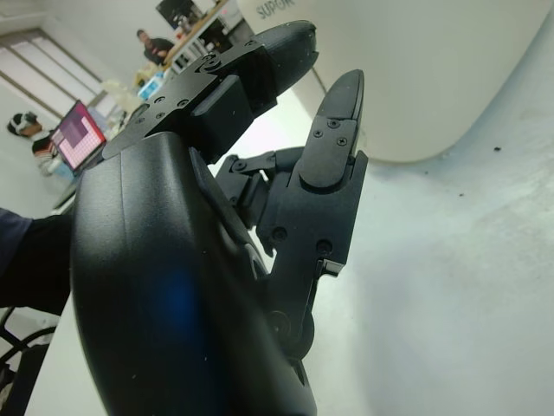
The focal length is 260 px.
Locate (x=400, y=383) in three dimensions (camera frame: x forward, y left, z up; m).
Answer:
(0.112, -0.057, -0.080)

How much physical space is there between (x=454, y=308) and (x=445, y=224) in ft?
0.14

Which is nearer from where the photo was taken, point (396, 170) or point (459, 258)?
point (459, 258)

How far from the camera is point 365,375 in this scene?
0.400ft

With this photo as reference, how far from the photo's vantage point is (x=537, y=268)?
10.5cm

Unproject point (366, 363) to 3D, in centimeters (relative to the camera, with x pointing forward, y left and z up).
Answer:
(12.4, -4.7, -7.9)

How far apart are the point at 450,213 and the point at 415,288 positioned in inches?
1.78

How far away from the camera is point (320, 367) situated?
136 millimetres

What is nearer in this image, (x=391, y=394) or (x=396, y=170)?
(x=391, y=394)

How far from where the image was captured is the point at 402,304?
129 mm

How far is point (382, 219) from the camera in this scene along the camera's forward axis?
16.1 cm

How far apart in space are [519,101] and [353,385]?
0.606 ft

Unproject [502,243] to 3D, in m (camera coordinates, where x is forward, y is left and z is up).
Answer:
(0.117, -0.107, -0.020)

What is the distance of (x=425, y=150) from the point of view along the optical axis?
0.496 feet

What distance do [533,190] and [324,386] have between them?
5.56 inches

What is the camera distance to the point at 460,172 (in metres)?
0.15

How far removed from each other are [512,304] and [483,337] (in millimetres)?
18

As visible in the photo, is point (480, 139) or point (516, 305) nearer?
point (516, 305)

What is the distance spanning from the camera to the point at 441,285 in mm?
123

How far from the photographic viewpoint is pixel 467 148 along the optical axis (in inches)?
6.04
